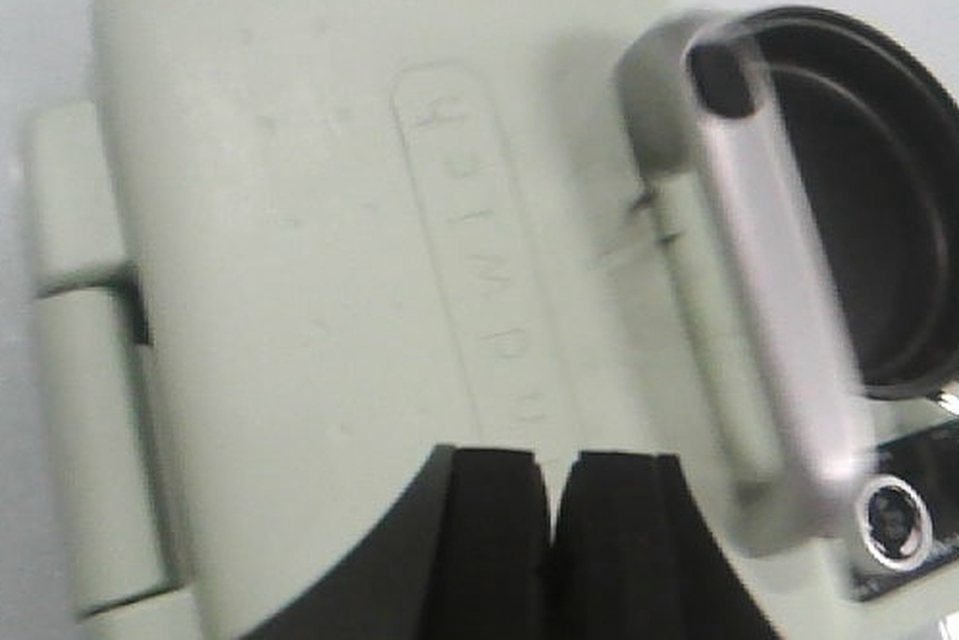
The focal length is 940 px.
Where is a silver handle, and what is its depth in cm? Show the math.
Position in the image: (699, 101)
Endpoints: (674, 22), (831, 535)
Size in the image = sqrt((831 - 674)^2 + (535 - 22)^2) = 536 px
True size ≈ 13.7 cm
Depth = focal length * true size / size in the image = 940 * 13.7 / 536 = 24.0 cm
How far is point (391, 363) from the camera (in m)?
0.24
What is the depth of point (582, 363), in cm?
25.4
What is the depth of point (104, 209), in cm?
23.6
